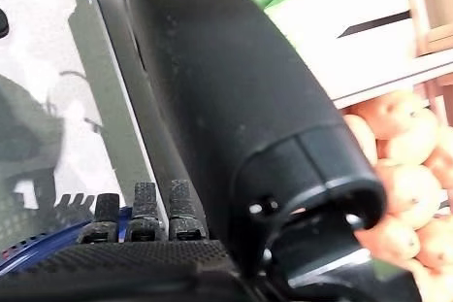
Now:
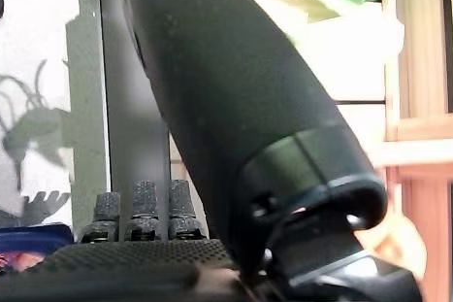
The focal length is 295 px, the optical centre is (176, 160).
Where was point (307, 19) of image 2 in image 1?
out of view
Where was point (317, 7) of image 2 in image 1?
out of view
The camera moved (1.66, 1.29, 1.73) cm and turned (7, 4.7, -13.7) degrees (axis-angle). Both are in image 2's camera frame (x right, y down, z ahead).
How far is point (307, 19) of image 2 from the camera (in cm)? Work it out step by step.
Same point in image 1: out of view, so can't triangulate
Depth by eye ≈ 37.5 cm
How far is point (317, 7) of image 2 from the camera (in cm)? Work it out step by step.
Same point in image 1: out of view, so can't triangulate
Depth by eye ≈ 38.2 cm
